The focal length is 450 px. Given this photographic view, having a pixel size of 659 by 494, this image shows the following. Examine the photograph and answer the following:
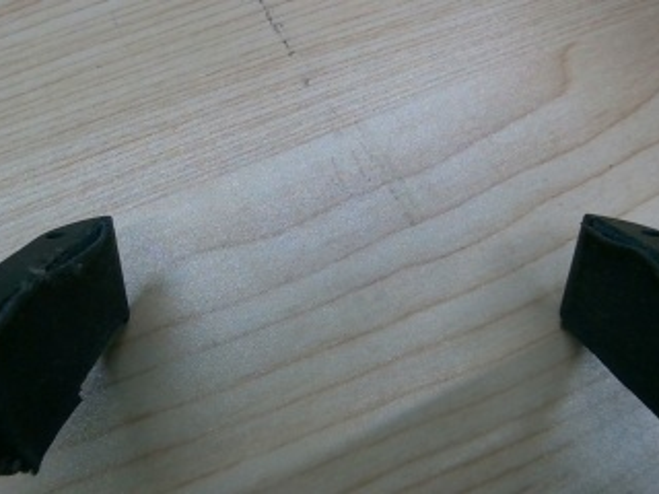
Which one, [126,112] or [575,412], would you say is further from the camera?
[126,112]

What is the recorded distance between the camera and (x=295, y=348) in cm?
9.0

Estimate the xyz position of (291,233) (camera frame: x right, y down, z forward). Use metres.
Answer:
(-0.009, -0.003, 0.100)

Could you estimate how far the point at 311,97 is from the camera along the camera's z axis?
115 millimetres

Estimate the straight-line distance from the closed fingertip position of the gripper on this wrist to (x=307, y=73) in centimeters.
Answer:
5.0

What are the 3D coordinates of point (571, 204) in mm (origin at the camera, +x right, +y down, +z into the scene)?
(57, -10, 106)

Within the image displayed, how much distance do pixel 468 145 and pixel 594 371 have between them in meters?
0.057

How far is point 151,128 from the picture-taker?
10.9cm

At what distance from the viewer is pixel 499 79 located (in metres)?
0.121

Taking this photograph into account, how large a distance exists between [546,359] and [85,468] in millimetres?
92

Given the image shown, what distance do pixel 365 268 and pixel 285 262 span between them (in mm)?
18

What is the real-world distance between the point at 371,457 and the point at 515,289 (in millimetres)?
46

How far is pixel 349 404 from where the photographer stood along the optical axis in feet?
0.284

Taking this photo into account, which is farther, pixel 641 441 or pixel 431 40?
pixel 431 40

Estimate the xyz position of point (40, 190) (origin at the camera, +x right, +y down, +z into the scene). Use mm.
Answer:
(-68, -13, 101)

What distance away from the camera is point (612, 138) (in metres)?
0.114

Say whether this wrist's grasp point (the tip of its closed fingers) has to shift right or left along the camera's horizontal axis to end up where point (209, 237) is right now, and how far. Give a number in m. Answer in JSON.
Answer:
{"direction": "left", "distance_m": 0.033}

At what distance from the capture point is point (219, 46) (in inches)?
4.76

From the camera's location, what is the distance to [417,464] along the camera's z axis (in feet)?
0.273

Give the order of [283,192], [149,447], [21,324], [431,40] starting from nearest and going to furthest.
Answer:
1. [21,324]
2. [149,447]
3. [283,192]
4. [431,40]

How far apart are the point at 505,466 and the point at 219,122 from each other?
0.321ft

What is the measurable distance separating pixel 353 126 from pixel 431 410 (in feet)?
0.224

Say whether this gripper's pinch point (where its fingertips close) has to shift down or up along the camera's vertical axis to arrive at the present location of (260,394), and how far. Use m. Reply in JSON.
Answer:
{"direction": "down", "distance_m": 0.027}

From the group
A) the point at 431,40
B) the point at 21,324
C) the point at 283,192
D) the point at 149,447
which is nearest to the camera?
the point at 21,324

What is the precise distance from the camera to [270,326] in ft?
0.301

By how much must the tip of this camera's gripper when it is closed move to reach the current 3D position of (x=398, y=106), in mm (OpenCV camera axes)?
(12, -38, 4)

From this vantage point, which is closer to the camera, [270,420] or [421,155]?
[270,420]
